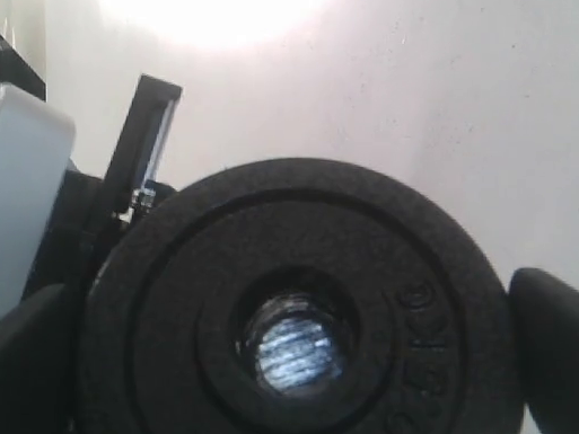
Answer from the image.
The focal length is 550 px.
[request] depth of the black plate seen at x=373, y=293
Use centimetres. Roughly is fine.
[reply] I'd estimate 10 cm.
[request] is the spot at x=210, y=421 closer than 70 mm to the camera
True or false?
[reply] false
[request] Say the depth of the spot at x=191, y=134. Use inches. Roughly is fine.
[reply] The camera is 21 in from the spot at x=191, y=134.
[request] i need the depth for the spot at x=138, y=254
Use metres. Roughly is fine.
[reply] Somewhere near 0.10 m.
